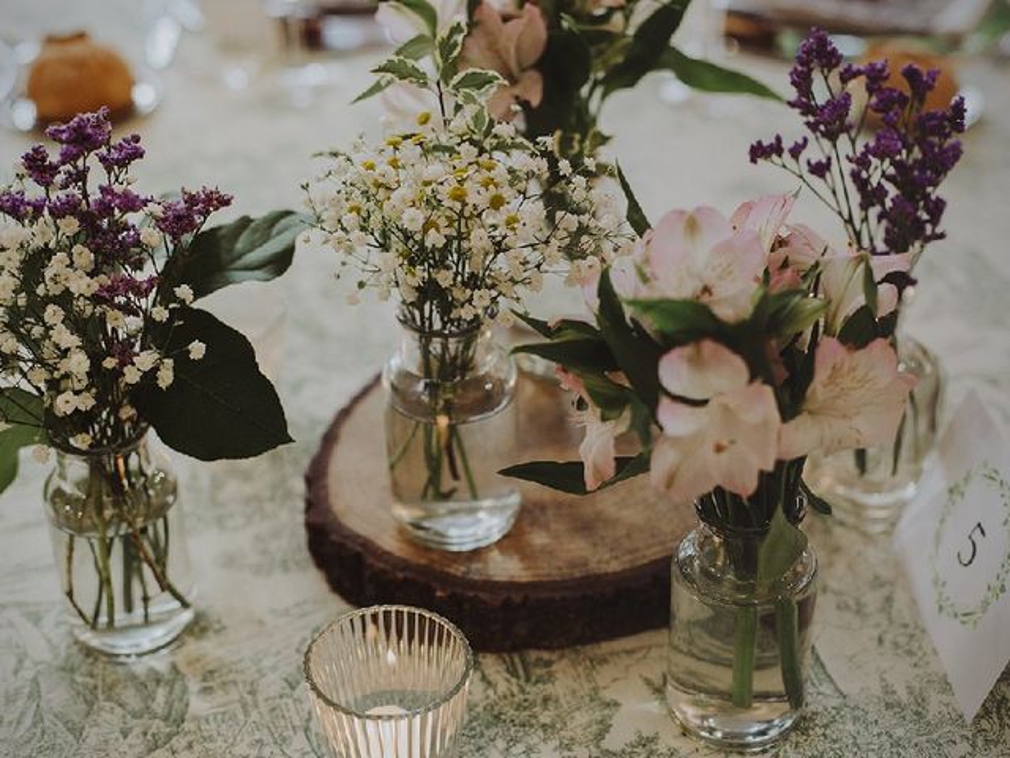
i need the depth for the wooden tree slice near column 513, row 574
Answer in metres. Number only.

1.02

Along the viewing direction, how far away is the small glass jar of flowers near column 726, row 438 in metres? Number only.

0.82

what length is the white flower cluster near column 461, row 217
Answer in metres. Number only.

0.14

